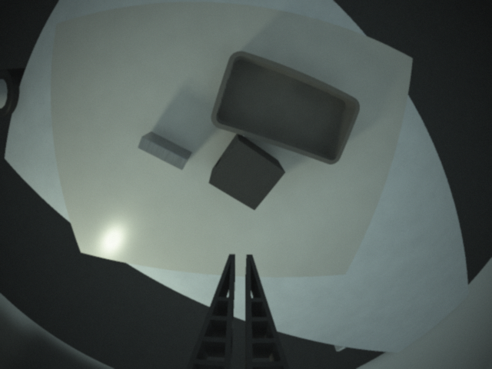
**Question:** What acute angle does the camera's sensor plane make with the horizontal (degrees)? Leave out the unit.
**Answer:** 24

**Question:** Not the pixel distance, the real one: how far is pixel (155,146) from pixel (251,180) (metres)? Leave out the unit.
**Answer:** 0.12

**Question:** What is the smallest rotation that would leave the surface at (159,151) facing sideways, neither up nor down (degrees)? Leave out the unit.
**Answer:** 89

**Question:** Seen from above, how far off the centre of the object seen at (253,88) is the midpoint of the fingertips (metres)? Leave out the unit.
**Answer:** 0.09

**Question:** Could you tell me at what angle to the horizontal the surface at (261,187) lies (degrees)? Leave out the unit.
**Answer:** 0

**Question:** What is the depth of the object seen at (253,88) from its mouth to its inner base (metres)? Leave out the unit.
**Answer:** 0.03

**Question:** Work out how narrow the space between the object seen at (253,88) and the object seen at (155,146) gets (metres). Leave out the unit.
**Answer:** 0.05

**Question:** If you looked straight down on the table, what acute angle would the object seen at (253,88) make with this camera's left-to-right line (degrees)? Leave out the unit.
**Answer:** 18

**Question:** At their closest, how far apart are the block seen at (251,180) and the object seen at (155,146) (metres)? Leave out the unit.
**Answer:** 0.03

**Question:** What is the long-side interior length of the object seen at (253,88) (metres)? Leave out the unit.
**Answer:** 0.16

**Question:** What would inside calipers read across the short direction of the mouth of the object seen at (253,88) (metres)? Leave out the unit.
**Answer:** 0.08

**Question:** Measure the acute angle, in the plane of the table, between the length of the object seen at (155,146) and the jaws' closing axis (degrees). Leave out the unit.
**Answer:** 28

